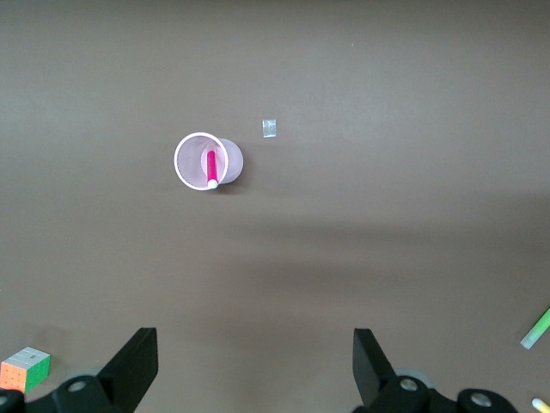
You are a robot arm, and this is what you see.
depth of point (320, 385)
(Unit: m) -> 0.652 meters.
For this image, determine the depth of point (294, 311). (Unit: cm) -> 63.7 centimeters.
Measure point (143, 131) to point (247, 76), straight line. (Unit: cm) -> 22.5 centimeters.
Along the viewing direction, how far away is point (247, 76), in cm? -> 58.5 centimeters.
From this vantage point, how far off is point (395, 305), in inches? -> 23.7 inches.
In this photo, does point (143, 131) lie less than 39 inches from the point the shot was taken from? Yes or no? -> Yes.
